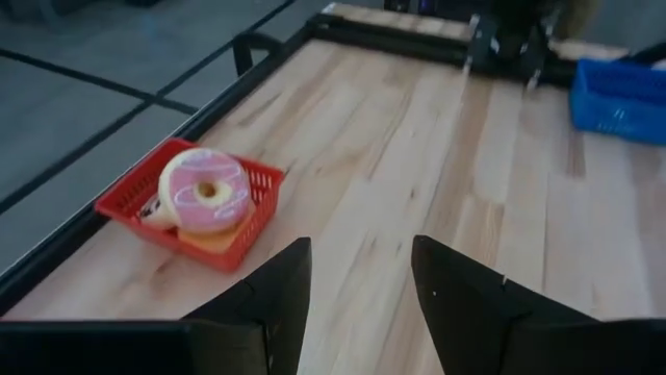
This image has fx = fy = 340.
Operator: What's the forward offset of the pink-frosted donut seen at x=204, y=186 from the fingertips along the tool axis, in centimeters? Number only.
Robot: 20.0
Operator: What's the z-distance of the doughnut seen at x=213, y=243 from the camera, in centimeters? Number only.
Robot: 31.4
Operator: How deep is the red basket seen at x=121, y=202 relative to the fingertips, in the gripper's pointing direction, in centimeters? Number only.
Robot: 21.7
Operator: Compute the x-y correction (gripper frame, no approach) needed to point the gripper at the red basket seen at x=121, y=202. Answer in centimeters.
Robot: left by 22.7, then down by 7.1
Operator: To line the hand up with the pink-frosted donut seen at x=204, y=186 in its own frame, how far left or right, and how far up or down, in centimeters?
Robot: left by 13.3, then down by 4.9
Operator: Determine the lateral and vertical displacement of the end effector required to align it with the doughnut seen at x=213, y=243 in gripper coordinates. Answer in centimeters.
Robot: left by 12.4, then down by 9.8
